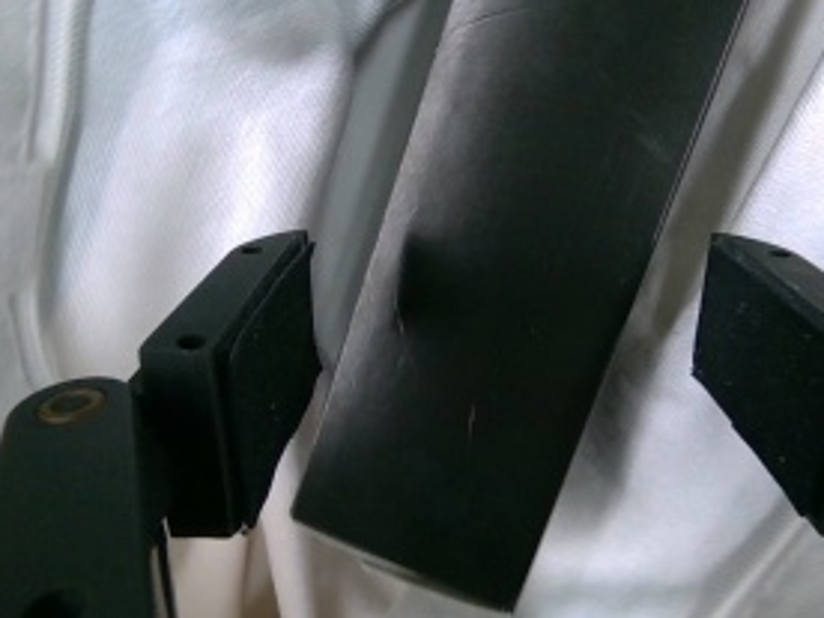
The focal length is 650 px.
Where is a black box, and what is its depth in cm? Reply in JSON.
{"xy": [535, 246], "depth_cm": 11.5}
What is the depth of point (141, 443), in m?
0.07
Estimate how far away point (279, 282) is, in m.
0.09
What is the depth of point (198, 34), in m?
0.13
